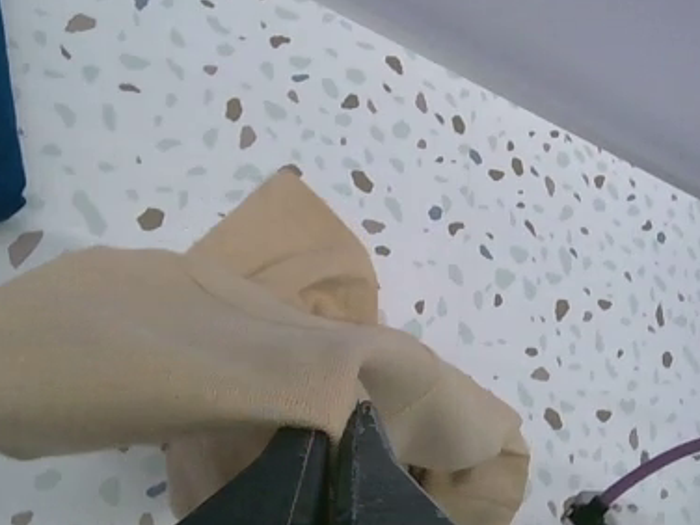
### Out of the spot at pixel (75, 47) and the spot at pixel (393, 518), which is closer in?
The spot at pixel (393, 518).

### The spot at pixel (583, 88) — depth?
28.4 inches.

### Which is nearer in depth, the spot at pixel (112, 157) or the spot at pixel (401, 192)?
The spot at pixel (112, 157).

### Find the depth of the spot at pixel (155, 62).
20.6 inches.

### Give me the depth of the spot at pixel (134, 30).
20.6 inches.

